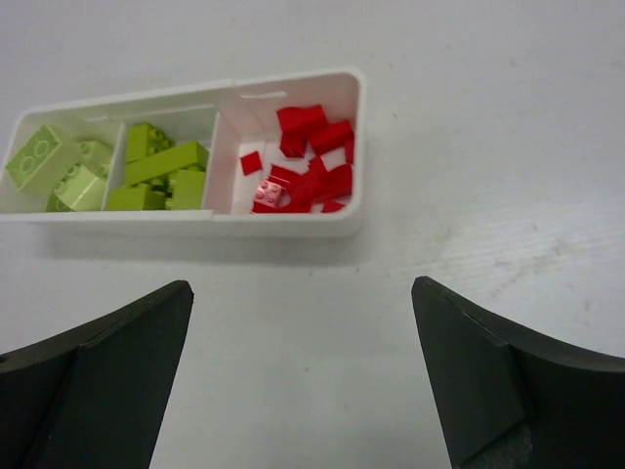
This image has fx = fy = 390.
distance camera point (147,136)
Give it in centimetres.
29.8cm
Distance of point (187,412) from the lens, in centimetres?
26.8cm
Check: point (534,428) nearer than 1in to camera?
No
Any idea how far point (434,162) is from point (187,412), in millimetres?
244mm
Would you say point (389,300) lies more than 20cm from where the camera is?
Yes
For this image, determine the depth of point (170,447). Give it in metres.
0.265m
